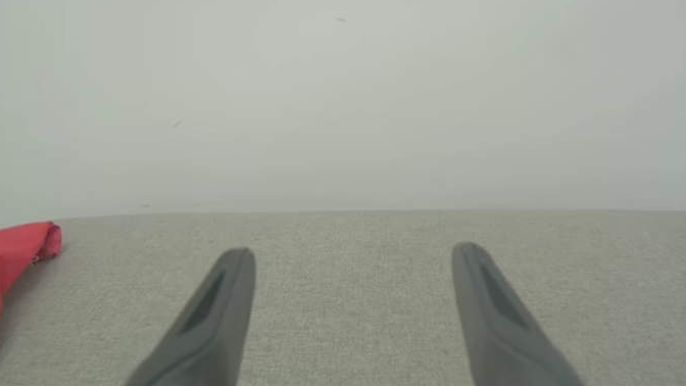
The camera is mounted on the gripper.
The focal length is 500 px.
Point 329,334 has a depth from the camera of 0.31m.
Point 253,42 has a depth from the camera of 0.60m.
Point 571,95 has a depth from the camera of 0.60m.
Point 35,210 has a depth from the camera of 0.71m.
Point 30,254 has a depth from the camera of 0.38m.
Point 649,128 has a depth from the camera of 0.61m.
